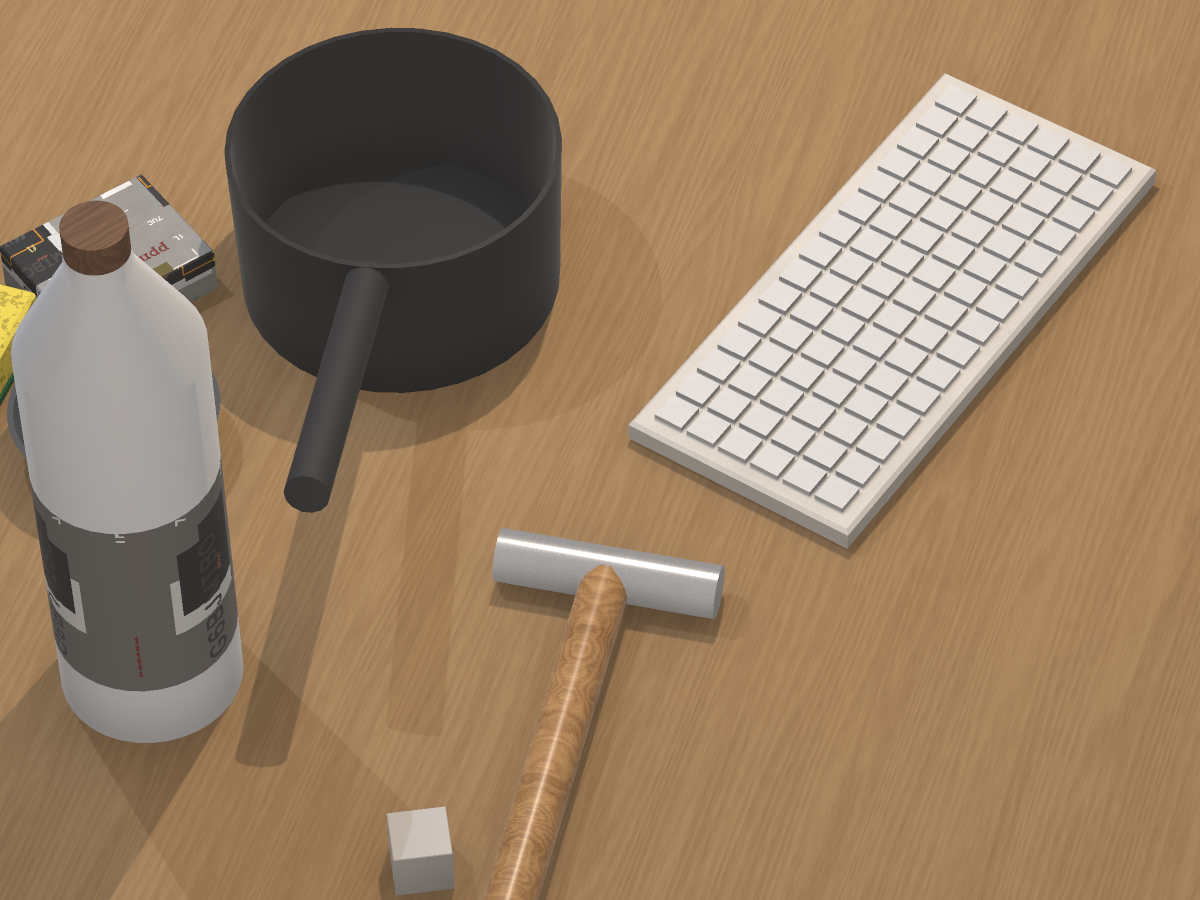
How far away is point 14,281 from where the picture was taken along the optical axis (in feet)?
8.11

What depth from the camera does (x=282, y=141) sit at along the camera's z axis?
248.9 cm

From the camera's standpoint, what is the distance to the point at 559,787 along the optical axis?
88.28 inches

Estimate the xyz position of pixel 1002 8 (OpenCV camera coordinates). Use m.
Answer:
(0.219, -0.240, 2.614)

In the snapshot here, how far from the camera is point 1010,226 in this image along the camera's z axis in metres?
2.48

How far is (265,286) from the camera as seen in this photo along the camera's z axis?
2419 millimetres

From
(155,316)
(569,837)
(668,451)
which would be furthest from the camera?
(668,451)

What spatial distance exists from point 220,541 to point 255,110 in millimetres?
315

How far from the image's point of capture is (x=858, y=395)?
94.78 inches

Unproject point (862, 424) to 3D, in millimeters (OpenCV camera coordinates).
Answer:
(131, -13, 2395)

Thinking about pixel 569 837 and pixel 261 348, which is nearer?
pixel 569 837

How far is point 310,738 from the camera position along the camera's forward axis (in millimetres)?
2291

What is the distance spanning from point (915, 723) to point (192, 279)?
455mm

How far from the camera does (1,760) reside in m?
2.28

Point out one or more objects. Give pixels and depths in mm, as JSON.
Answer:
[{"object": "keyboard", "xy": [892, 309], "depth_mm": 2446}, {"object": "pot", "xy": [392, 192], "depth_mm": 2522}]

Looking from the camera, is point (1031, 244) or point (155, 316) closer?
point (155, 316)

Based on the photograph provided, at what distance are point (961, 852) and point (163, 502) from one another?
40.8cm

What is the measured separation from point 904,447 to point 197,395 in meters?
0.41
